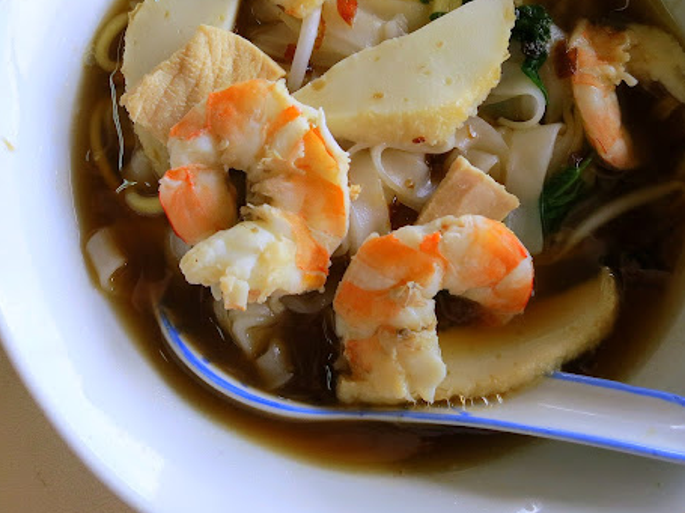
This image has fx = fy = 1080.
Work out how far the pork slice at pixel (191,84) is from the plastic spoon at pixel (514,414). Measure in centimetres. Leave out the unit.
10.8
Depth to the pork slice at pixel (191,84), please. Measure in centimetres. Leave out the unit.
25.5
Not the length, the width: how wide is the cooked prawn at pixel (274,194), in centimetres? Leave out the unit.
4.0
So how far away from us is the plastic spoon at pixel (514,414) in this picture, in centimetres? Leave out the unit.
25.4
